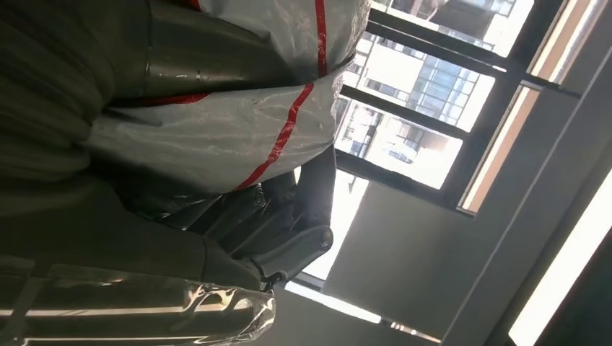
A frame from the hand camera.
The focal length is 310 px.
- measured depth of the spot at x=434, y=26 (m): 2.05
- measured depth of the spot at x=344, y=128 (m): 2.22
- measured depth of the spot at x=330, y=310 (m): 1.91
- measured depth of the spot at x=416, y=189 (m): 2.00
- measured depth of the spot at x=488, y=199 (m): 1.83
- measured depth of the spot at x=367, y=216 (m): 1.90
